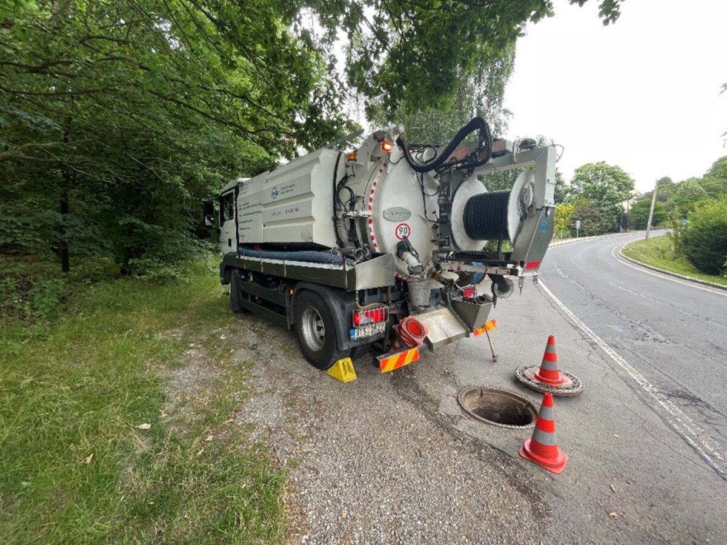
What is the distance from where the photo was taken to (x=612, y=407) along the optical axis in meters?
3.17

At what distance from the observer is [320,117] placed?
5.90 metres

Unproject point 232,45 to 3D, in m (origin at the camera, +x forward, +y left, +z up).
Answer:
(4.96, 2.16, 3.75)

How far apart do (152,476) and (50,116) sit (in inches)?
261

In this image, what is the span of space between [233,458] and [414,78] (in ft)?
17.9

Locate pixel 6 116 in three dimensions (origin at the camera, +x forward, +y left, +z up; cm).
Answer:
(415, 495, 216)

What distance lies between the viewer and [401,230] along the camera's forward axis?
361 cm

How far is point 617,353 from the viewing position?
4555 mm

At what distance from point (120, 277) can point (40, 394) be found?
21.6ft

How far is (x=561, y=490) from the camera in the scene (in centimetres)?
211

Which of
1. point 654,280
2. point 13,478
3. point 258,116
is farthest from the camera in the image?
point 654,280

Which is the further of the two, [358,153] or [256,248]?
[256,248]

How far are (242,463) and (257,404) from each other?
2.74 ft

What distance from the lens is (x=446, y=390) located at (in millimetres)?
3420

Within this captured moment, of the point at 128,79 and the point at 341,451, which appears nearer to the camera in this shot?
the point at 341,451

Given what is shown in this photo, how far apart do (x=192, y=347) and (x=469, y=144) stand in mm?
4637

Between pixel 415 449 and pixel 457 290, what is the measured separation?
2130 mm

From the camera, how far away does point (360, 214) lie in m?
3.48

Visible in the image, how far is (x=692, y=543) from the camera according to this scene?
5.79 ft

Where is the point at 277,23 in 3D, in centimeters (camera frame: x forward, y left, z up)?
(518, 149, 430)

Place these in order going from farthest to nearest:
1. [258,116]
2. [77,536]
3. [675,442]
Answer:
[258,116], [675,442], [77,536]

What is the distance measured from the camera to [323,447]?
248cm

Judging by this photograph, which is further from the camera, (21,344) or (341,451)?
(21,344)
